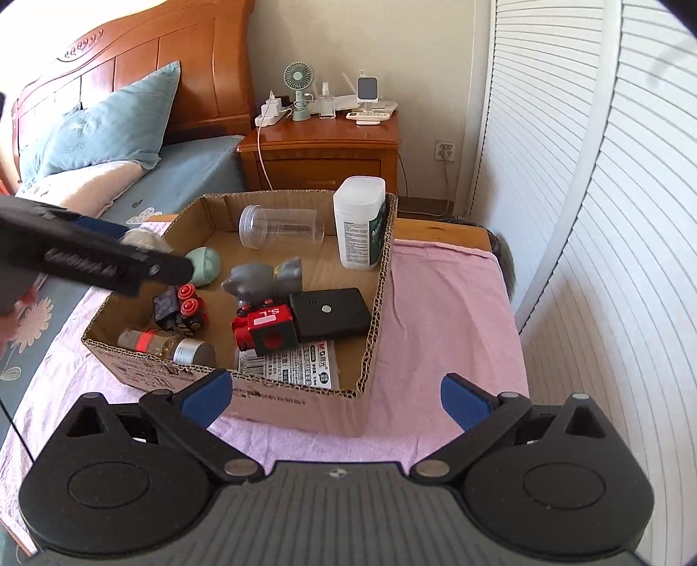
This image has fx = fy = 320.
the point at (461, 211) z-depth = 1.333 metres.
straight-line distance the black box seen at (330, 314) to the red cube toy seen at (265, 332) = 0.061 metres.
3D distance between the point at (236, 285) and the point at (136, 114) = 0.986 metres.
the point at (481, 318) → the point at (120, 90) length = 1.336 metres.
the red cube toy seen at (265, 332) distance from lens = 0.249 metres.
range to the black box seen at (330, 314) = 0.280 metres.
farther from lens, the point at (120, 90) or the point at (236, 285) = The point at (120, 90).
